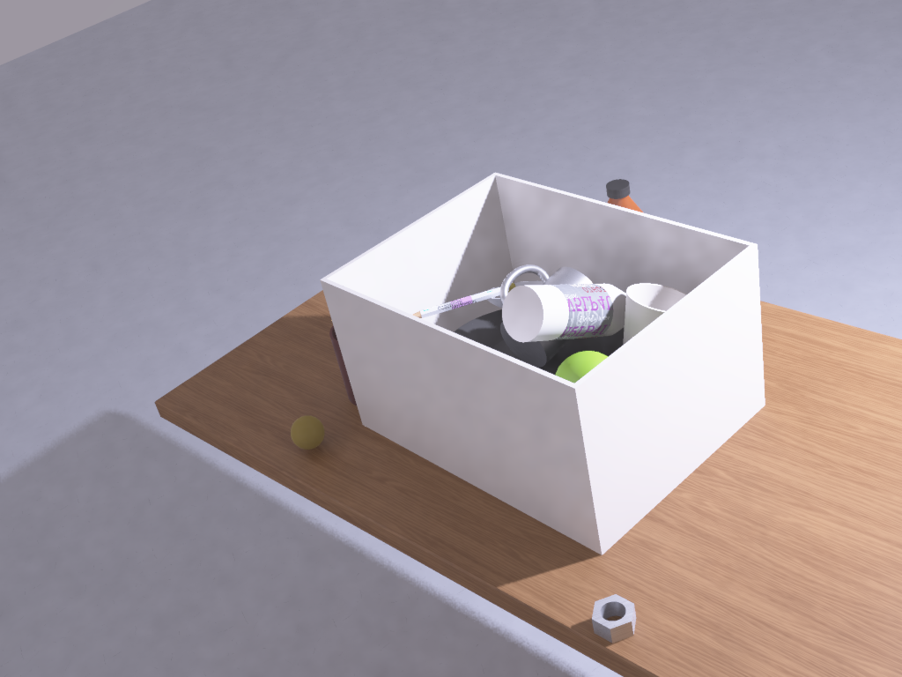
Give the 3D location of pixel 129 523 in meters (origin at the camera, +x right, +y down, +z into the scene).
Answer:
(-0.680, 0.391, 2.413)

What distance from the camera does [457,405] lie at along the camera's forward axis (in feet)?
4.131

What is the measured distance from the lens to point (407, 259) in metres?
1.426

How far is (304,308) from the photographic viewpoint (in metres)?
1.741

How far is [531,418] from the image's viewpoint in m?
1.160

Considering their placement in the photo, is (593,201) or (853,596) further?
(593,201)

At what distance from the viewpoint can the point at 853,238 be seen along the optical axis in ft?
9.174

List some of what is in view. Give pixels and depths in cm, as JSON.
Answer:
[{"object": "nut", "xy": [616, 627], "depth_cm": 108.8}, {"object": "bottle", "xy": [563, 311], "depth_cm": 120.3}]

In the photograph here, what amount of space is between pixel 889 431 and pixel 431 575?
1053 millimetres

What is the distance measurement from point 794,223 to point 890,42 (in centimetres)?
120.0

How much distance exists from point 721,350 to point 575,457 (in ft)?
0.742

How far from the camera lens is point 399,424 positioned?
4.553 ft

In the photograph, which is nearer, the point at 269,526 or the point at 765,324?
the point at 765,324

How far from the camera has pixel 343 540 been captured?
2241mm

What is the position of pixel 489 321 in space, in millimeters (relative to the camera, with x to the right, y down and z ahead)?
(48, -22, 1437)

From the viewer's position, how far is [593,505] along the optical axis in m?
1.159

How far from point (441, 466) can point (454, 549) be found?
0.141 metres
